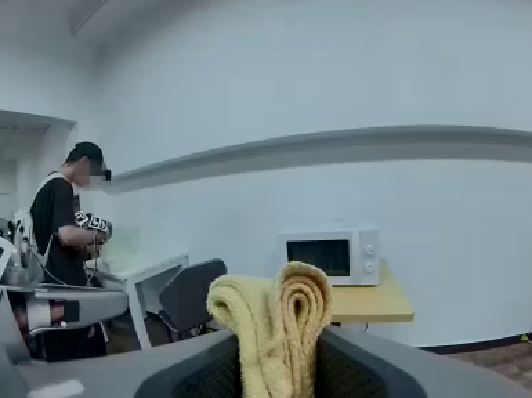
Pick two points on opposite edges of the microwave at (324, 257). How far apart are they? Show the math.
Physical size ≈ 42.0 cm
Edge pixels: (282, 257), (379, 257)
Apparent size = 379 − 282 = 97 px
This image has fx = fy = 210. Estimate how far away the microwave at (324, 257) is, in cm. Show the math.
Distance from the camera = focal length × physical size / apparent size = 210 × 42.0 / 97 = 90.9 cm
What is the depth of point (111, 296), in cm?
17.3
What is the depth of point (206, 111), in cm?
128.2
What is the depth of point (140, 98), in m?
1.467
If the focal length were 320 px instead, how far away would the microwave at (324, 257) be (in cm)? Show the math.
Distance from the camera = focal length × physical size / apparent size = 320 × 42.0 / 97 = 138.6 cm
